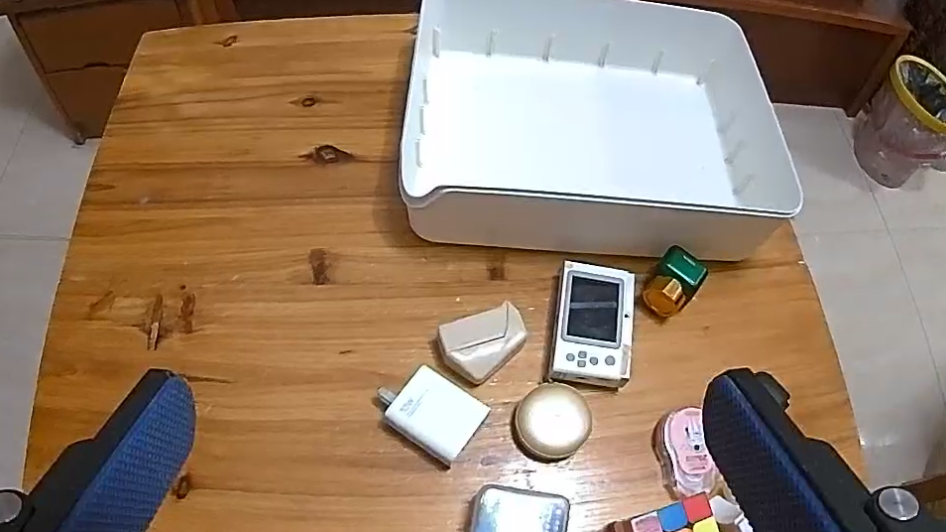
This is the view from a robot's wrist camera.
Would a person carrying the empty white bin @ (596, 222) over to the white charger @ (437, 413) have to move it toward the right or the left side of the photo? Answer: left
Relative to the gold compact @ (553, 421), is the beige box @ (482, 338) up or down in the image? Answer: up
Is the beige box @ (482, 338) narrow enough for gripper fingers that max out at 1.9 cm? Write 1 for yes and 0 for no. Answer: 0
To reach the beige box @ (482, 338) in this image, which way should the empty white bin @ (596, 222) go vertically? Answer: down
Ignoring horizontal offset, is the empty white bin @ (596, 222) down or up from the white charger @ (437, 413) in the frame? Answer: up
